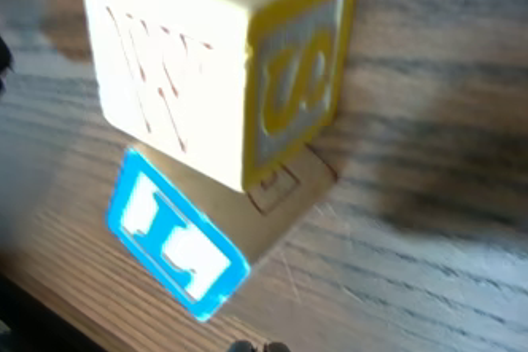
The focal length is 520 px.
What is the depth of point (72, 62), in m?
0.144
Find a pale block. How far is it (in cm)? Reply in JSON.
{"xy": [220, 58], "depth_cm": 6.8}
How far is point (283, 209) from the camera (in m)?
0.096
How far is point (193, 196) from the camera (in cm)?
8.8
